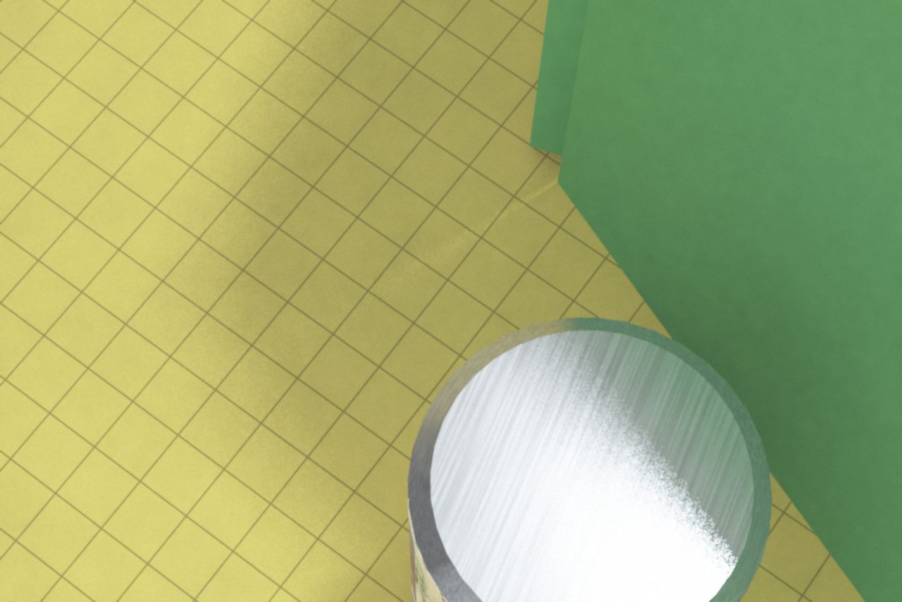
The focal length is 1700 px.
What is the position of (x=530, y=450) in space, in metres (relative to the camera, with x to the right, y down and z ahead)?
(0.014, 0.027, 0.307)

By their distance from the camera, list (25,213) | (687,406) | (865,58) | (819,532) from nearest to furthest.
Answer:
(865,58) < (687,406) < (819,532) < (25,213)

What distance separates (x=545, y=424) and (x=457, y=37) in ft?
0.629

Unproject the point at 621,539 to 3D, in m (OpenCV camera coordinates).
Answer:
(0.030, 0.042, 0.301)

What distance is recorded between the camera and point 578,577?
11.77 inches

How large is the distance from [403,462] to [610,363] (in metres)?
0.129

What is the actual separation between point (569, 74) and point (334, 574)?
0.446 feet

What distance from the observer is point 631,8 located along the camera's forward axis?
0.352 meters

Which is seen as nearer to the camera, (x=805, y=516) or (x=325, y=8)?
(x=805, y=516)

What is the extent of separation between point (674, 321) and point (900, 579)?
8.7 cm

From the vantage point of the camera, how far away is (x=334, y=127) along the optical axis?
464 mm

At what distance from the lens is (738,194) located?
1.164ft

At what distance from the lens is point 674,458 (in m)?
0.307

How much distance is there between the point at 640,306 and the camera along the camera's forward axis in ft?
1.467

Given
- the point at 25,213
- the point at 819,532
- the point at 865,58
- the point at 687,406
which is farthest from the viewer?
the point at 25,213

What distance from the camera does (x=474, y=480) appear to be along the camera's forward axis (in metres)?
0.305

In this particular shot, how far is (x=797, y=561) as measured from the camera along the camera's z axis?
0.424m

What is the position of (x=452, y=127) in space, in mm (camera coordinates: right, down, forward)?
(0, -47, 465)

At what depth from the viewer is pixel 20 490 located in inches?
16.84

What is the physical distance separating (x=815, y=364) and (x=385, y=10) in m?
0.175

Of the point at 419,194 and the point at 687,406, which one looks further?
the point at 419,194

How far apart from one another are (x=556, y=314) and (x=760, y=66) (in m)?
0.143
